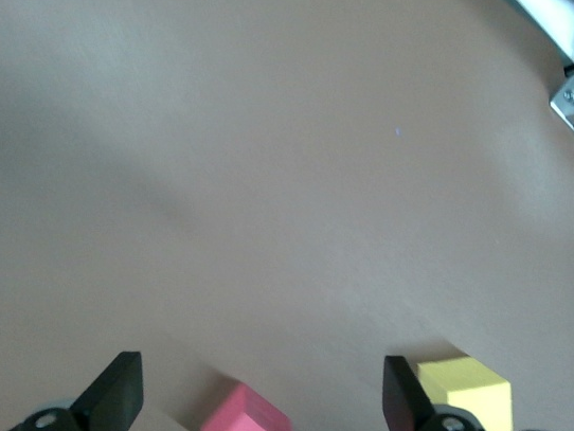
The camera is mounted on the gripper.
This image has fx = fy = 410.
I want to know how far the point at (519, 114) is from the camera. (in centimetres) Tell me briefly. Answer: Relative to the camera, the point at (519, 114) sits at a depth of 41.9cm.
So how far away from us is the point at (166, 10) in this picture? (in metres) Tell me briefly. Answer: The point at (166, 10) lies at roughly 0.371m from the camera.
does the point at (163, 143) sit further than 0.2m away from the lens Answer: Yes
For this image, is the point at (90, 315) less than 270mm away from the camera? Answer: No
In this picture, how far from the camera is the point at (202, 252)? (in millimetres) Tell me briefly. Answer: From where the picture was taken, the point at (202, 252) is about 381mm away.
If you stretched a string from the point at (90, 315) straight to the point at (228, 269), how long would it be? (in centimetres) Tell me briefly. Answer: Straight-line distance, the point at (90, 315) to the point at (228, 269): 13.0cm.
